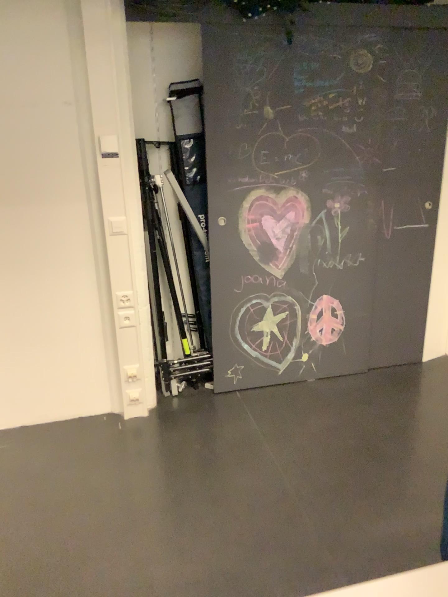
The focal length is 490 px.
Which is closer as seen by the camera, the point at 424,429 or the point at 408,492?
the point at 408,492

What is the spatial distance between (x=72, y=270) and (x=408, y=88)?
2.09 m

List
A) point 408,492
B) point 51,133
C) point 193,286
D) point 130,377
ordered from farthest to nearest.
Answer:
point 193,286, point 130,377, point 51,133, point 408,492

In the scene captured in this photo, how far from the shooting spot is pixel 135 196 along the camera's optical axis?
2.47 m

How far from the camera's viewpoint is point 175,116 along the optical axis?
2750mm

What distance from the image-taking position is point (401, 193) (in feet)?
9.62

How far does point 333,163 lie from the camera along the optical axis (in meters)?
2.75

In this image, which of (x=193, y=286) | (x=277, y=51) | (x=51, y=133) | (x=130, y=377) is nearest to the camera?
(x=51, y=133)

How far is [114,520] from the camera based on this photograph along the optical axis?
204 centimetres

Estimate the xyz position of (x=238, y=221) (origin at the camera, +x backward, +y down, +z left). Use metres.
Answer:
(-2.71, -0.39, -0.08)

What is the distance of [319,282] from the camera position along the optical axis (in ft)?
9.67

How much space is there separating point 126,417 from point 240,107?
5.86ft

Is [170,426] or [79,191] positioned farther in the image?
[170,426]

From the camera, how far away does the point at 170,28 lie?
2627 millimetres

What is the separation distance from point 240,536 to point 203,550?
158mm

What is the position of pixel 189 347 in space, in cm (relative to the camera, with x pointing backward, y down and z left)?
(-313, 35, 22)

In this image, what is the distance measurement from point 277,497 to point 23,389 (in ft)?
4.84

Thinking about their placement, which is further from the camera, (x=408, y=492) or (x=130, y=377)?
(x=130, y=377)

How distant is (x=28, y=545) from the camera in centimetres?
192

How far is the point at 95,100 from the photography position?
234 centimetres

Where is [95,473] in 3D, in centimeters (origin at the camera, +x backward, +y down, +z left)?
(-232, 85, 60)

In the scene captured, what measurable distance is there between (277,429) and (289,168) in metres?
1.41

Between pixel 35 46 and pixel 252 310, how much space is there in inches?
67.8
